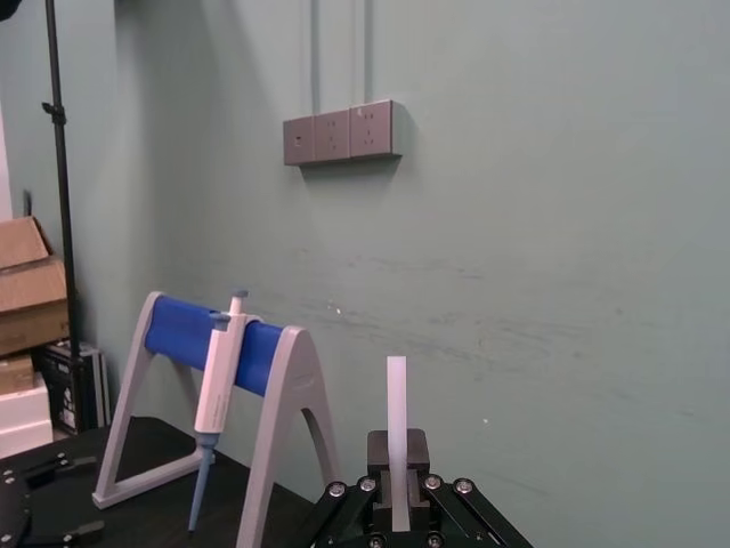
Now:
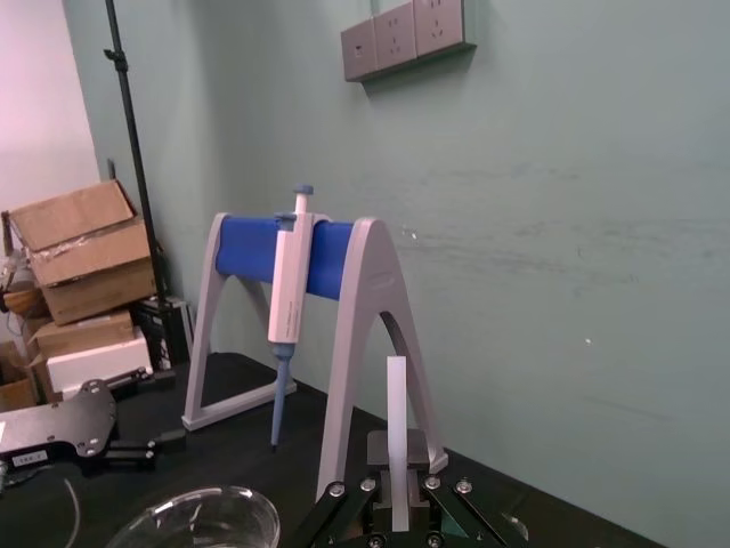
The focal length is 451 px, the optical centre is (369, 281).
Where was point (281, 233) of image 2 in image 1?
[215, 332]
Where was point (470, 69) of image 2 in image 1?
[396, 173]
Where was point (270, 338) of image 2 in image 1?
[197, 428]
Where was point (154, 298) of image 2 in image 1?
[62, 344]
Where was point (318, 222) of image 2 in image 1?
[250, 321]
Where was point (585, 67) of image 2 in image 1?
[488, 191]
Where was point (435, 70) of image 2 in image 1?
[365, 168]
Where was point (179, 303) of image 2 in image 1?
[91, 351]
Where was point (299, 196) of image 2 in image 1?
[234, 299]
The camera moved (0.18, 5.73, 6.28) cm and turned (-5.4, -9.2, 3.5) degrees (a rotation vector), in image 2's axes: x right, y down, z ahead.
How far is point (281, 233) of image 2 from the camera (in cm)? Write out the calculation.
Same point in image 1: (215, 332)
Lens distortion: small
Without the rotation = (215, 332) rotated by (5.4, 9.2, -3.5) degrees = (295, 295)
Parallax in y = 295 - 233 = 62 px
Pixels from centre = 295 - 281 = 14 px
Depth = (focal length * move down - pixels from centre * move ahead) / parallax = (451 * 5.73 - 14 * 6.28) / 62 = (2584.23 - 87.92) / 62 = 2496.31 / 62 = 40.3 cm
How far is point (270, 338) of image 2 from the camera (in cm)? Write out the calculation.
Same point in image 1: (197, 428)
Lens distortion: small
Without the rotation = (197, 428) rotated by (5.4, 9.2, -3.5) degrees = (286, 384)
Parallax in y = 384 - 338 = 46 px
Pixels from centre = 384 - 281 = 103 px
Depth = (focal length * move down - pixels from centre * move ahead) / parallax = (451 * 5.73 - 103 * 6.28) / 46 = (2584.23 - 646.84) / 46 = 1937.39 / 46 = 42.1 cm
